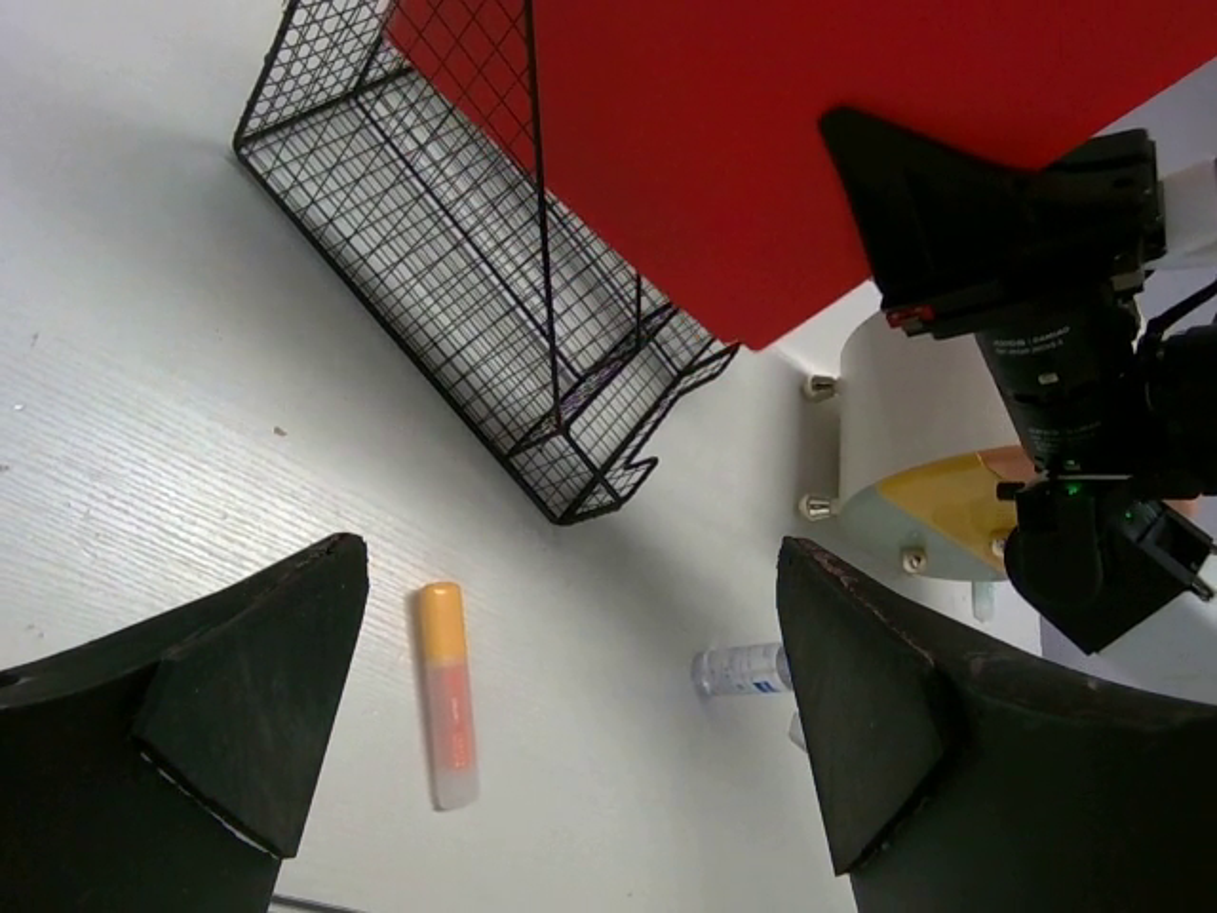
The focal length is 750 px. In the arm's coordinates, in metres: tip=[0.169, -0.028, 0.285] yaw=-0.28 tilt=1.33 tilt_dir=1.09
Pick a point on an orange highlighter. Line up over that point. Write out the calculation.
Orange highlighter: at (444, 695)
Spot straight below the gripper: (221, 663)
Error right in the picture: about 0.110 m
Error up in the picture: about -0.009 m
Picture right, in the arm's axes = (cos(yaw), sin(yaw)) = (cos(-0.28), sin(-0.28)) = (0.961, -0.276)
Picture up, in the arm's axes = (-sin(yaw), cos(yaw)) = (0.276, 0.961)
Move = error right * picture right + error up * picture up = 0.110 * (0.961, -0.276) + (-0.009) * (0.276, 0.961) = (0.103, -0.039) m
Goal = tip + move = (0.169, -0.028) + (0.103, -0.039) = (0.272, -0.067) m
Distance to move = sqrt(0.103^2 + (-0.039)^2) = 0.110 m
Lined up already (within 0.02 m)? 0.110 >= 0.02, so no
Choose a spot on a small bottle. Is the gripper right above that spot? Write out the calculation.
Small bottle: at (742, 670)
Spot straight below the gripper: (221, 663)
Error right in the picture: about 0.307 m
Error up in the picture: about 0.014 m
Picture right, in the arm's axes = (cos(yaw), sin(yaw)) = (cos(-0.28), sin(-0.28)) = (0.961, -0.276)
Picture up, in the arm's axes = (-sin(yaw), cos(yaw)) = (0.276, 0.961)
Move = error right * picture right + error up * picture up = 0.307 * (0.961, -0.276) + 0.014 * (0.276, 0.961) = (0.299, -0.071) m
Goal = tip + move = (0.169, -0.028) + (0.299, -0.071) = (0.468, -0.099) m
Distance to move = sqrt(0.299^2 + (-0.071)^2) = 0.307 m
Lined up (within 0.02 m)? 0.307 >= 0.02, so no
